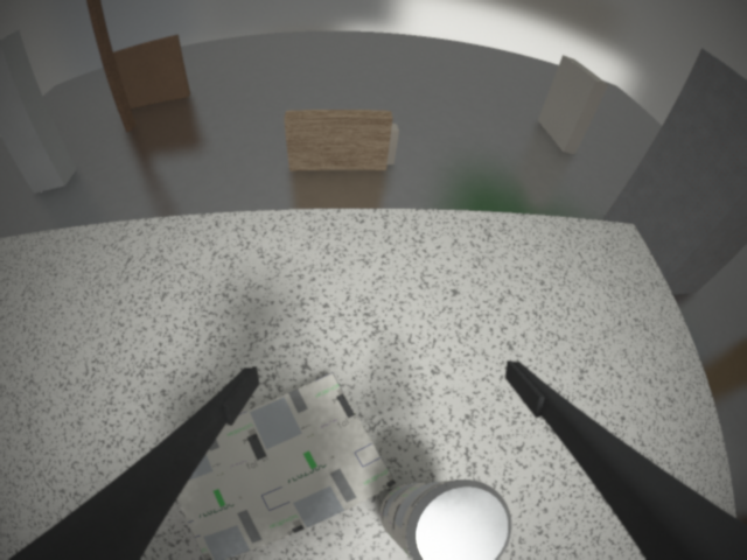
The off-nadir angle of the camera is 35°.
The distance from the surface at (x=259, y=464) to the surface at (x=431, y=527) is 141 mm.
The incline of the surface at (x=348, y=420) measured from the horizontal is 0°.
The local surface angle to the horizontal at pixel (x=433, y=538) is 0°.
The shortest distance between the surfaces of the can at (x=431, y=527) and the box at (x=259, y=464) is 6 mm.
